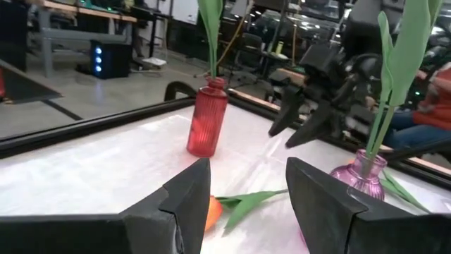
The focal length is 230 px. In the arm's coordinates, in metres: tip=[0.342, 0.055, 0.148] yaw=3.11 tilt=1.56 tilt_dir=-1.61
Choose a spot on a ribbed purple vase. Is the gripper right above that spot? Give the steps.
Ribbed purple vase: at (357, 173)
Going straight down, the gripper lands: below the picture
Gap right in the picture: about 0.142 m
Gap up in the picture: about 0.112 m
Picture right, in the arm's axes = (cos(yaw), sin(yaw)) = (cos(3.11), sin(3.11)) = (-1.000, 0.032)
Picture up, in the arm's axes = (-sin(yaw), cos(yaw)) = (-0.032, -1.000)
Move = gap right * picture right + gap up * picture up = 0.142 * (-1.000, 0.032) + 0.112 * (-0.032, -1.000) = (-0.146, -0.107) m
Target = tip + move = (0.342, 0.055) + (-0.146, -0.107) = (0.196, -0.052) m
Length of the move = sqrt((-0.146)^2 + (-0.107)^2) = 0.181 m
Lined up (within 0.02 m)? 0.181 >= 0.02, so no
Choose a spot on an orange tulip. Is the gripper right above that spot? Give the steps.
Orange tulip: at (215, 207)
Going straight down, the gripper lands: below the picture
Gap right in the picture: about 0.008 m
Gap up in the picture: about 0.116 m
Picture right, in the arm's axes = (cos(yaw), sin(yaw)) = (cos(3.11), sin(3.11)) = (-1.000, 0.032)
Picture up, in the arm's axes = (-sin(yaw), cos(yaw)) = (-0.032, -1.000)
Move = gap right * picture right + gap up * picture up = 0.008 * (-1.000, 0.032) + 0.116 * (-0.032, -1.000) = (-0.012, -0.116) m
Target = tip + move = (0.342, 0.055) + (-0.012, -0.116) = (0.330, -0.061) m
Length of the move = sqrt((-0.012)^2 + (-0.116)^2) = 0.117 m
Lined up (within 0.02 m)? 0.117 >= 0.02, so no
